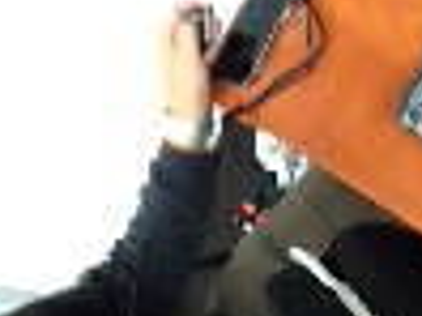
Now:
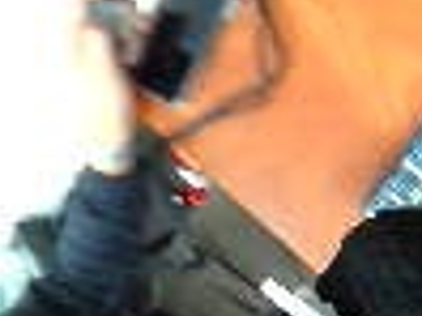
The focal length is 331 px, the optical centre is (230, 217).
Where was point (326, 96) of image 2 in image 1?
[359, 53]
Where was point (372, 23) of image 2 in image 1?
[388, 1]
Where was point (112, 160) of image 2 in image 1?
[185, 137]
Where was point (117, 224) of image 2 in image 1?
[182, 202]
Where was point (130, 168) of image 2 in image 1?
[199, 146]
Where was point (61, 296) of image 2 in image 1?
[111, 271]
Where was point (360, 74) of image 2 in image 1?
[383, 34]
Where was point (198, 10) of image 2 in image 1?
[259, 19]
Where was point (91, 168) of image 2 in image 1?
[166, 144]
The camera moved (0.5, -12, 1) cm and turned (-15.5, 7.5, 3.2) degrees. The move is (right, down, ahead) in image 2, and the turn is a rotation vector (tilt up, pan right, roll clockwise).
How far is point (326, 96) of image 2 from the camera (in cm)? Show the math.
Same point in image 1: (359, 53)
Lens distortion: too large to triangulate
Depth ≈ 19.2 cm
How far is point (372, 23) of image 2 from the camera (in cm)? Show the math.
Same point in image 1: (388, 1)
Lens distortion: too large to triangulate
Depth ≈ 16.7 cm
